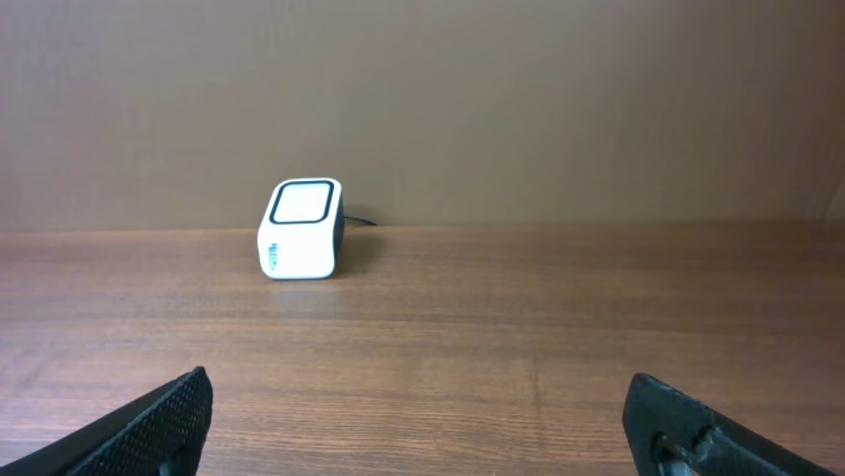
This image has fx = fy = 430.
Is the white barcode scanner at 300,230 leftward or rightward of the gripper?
That's left.
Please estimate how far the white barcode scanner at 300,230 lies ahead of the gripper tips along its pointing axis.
15 in forward.
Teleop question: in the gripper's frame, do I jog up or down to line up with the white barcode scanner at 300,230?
Go down.
